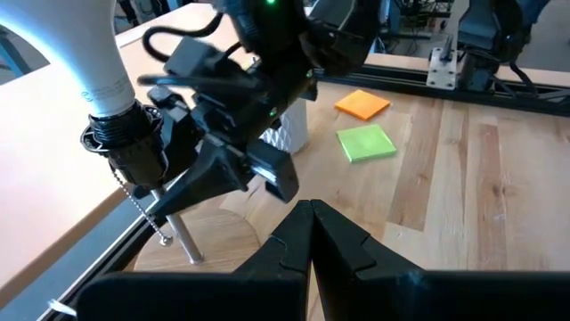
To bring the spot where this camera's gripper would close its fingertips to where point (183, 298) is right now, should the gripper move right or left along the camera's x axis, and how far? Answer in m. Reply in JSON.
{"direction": "left", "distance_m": 0.023}

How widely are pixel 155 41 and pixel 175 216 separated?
3.062 feet

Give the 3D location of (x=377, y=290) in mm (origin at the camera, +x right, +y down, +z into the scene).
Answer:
(16, 22, 49)

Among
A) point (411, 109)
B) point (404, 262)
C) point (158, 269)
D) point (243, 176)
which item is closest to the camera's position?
point (404, 262)

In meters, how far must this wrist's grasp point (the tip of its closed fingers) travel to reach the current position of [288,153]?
0.102

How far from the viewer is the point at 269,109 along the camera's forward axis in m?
0.258

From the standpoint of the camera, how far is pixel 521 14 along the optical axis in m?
0.428

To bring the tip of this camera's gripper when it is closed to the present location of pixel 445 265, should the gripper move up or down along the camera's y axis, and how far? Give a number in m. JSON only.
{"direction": "down", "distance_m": 0.094}

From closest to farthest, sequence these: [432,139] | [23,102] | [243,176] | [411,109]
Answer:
[243,176], [432,139], [411,109], [23,102]

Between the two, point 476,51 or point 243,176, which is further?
point 476,51

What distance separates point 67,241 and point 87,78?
343 mm

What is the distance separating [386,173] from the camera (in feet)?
1.387

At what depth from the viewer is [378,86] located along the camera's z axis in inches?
23.31

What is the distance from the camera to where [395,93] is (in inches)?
22.84

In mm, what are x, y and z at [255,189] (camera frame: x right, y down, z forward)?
(-46, 39, 424)

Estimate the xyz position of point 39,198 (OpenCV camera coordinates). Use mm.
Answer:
(-412, 59, 476)

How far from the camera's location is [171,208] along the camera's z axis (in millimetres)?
233

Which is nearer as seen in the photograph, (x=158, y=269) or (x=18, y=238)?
(x=158, y=269)

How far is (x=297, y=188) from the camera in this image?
0.231m

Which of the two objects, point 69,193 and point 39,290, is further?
point 69,193

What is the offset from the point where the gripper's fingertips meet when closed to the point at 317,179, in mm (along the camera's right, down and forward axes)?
(35, 6, 316)

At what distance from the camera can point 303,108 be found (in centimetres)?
44.1

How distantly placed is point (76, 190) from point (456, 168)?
60.9cm

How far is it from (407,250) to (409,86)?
0.358 meters

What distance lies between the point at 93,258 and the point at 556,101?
0.743 meters

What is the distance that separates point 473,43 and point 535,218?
0.289m

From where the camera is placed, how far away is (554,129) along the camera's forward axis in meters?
0.461
